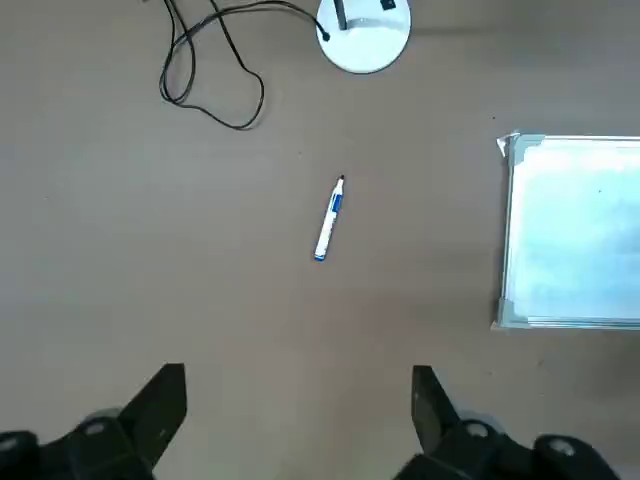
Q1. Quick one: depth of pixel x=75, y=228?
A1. The distance between the lens and pixel x=75, y=228 is 628 mm.

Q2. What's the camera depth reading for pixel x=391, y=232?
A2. The camera is separated from pixel x=391, y=232 by 608 mm.

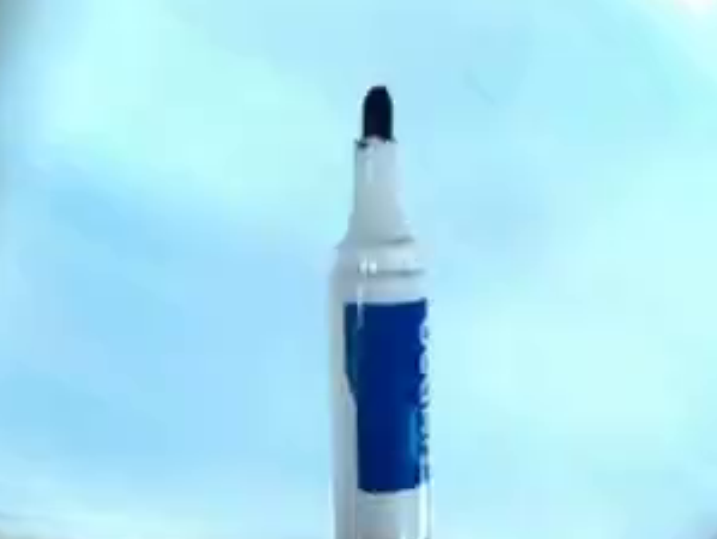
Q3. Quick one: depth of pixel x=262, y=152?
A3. The distance between the lens and pixel x=262, y=152 is 280 mm.

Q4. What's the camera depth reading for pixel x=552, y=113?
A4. The camera is separated from pixel x=552, y=113 by 305 mm.

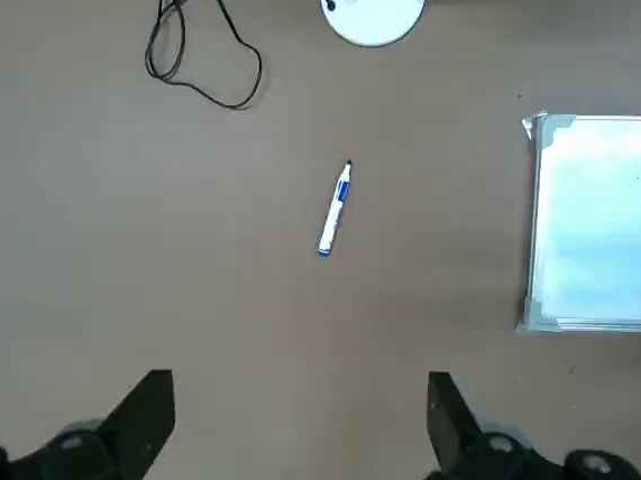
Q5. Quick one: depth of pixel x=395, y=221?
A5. The distance between the lens and pixel x=395, y=221 is 608 mm.

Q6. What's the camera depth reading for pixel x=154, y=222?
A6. The camera is separated from pixel x=154, y=222 by 628 mm.

